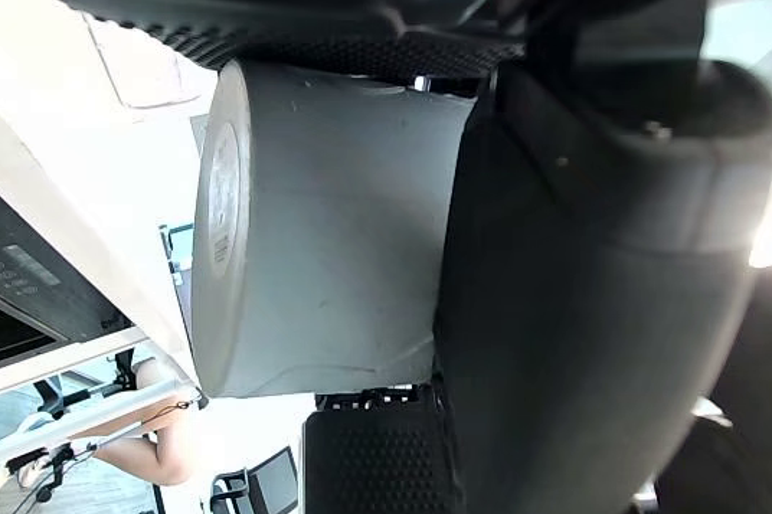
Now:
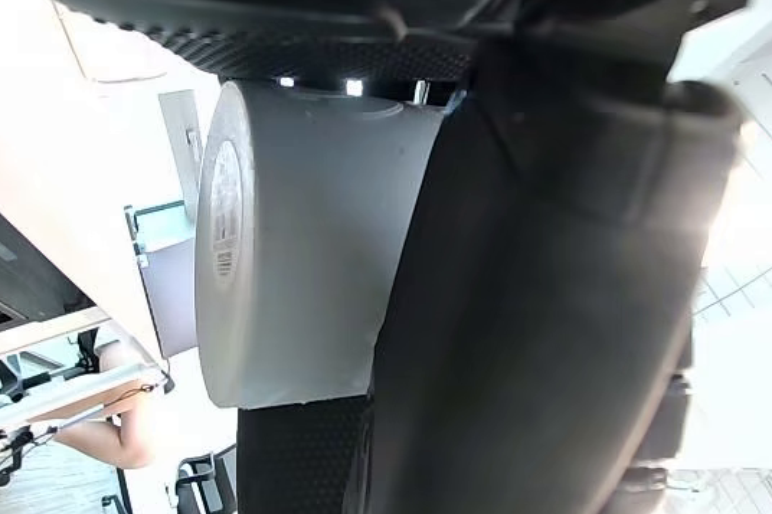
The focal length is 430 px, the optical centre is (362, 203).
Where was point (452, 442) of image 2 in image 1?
out of view
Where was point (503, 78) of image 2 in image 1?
moved
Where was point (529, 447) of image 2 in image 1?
out of view
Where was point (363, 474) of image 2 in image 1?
out of view
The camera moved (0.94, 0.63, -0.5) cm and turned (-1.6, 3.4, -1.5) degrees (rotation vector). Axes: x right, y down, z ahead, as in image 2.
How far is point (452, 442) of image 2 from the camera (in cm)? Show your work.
In image 1: out of view, so can't triangulate
Estimated depth: about 5.4 cm
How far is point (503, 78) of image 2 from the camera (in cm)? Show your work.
In image 1: it moved, so can't triangulate
Estimated depth: about 5.0 cm
